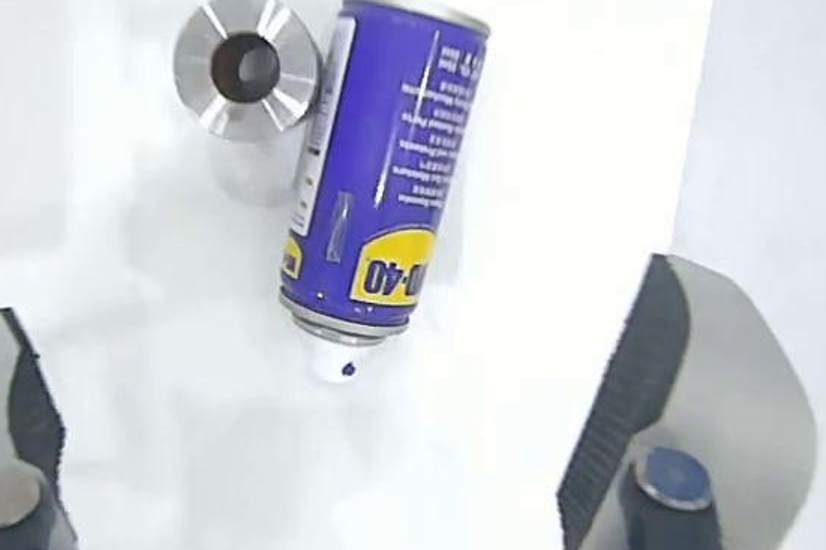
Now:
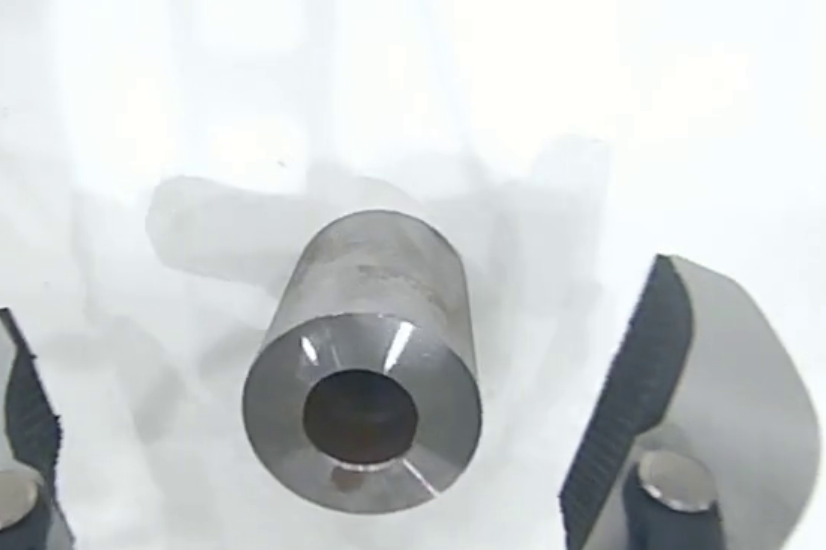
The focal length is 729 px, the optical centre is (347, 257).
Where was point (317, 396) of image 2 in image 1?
[219, 56]
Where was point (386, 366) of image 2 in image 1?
[260, 31]
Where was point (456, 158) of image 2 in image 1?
out of view
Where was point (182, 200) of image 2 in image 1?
[137, 6]
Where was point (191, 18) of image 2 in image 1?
out of view
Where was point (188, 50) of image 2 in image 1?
out of view
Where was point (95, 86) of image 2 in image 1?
out of view
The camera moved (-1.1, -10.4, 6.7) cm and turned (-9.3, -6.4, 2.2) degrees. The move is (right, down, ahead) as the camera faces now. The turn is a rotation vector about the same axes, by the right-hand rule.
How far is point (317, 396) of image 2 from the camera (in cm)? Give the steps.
In image 1: (219, 56)
Lens distortion: small
Corrected for the turn = (219, 56) rotated by (9.3, 6.4, -2.2) degrees = (286, -71)
Shift in y = -71 - 396 = -467 px
Pixels from centre = -71 - 257 = -328 px
Depth = (focal length * move down - pixels from centre * move ahead) / shift = (729 * (-10.4) - (-328) * 6.7) / (-467) = (-7581.6 - (-2197.6)) / (-467) = -5384 / (-467) = 11.5 cm
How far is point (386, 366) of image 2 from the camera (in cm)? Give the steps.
In image 1: (260, 31)
Lens distortion: small
Corrected for the turn = (260, 31) rotated by (9.3, 6.4, -2.2) degrees = (327, -102)
Shift in y = -102 - 366 = -468 px
Pixels from centre = -102 - 257 = -359 px
Depth = (focal length * move down - pixels from centre * move ahead) / shift = (729 * (-10.4) - (-359) * 6.7) / (-468) = (-7581.6 - (-2405.3)) / (-468) = -5176.3 / (-468) = 11.1 cm
